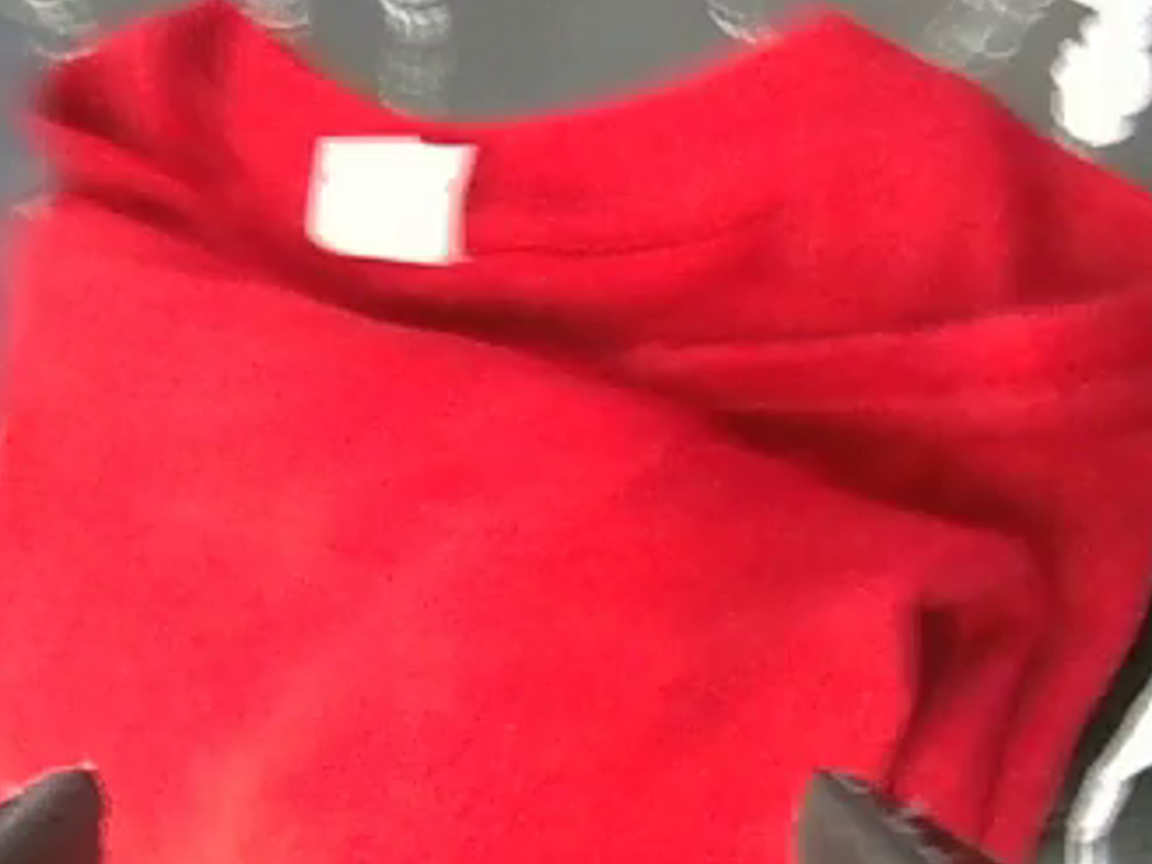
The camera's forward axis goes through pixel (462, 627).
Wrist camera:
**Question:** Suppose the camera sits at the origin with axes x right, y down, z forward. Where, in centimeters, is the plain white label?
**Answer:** -1.5, -8.1, 25.7

